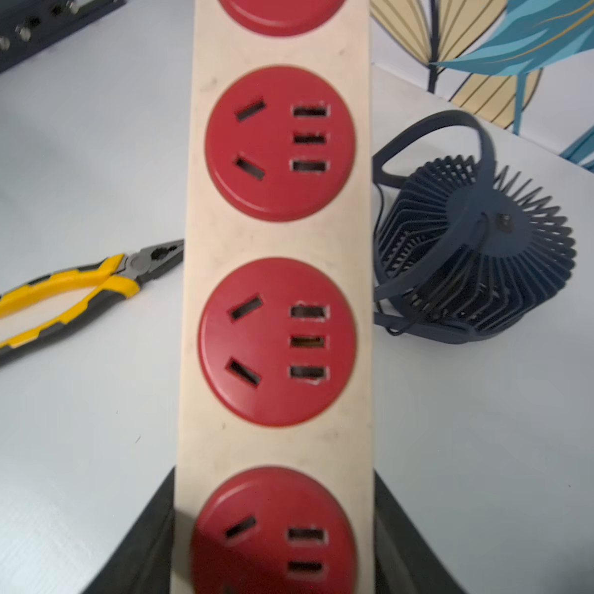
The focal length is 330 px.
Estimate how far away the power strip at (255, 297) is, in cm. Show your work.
True size ≈ 4.4 cm
Edges: (184, 297), (371, 297)
Apparent size = 371 − 184 = 187 px
Distance from the camera = focal length × true size ÷ apparent size = 330 × 4.4 ÷ 187 = 7.8 cm
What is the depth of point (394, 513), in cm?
7.1
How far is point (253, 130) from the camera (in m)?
0.081
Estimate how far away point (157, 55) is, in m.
0.408
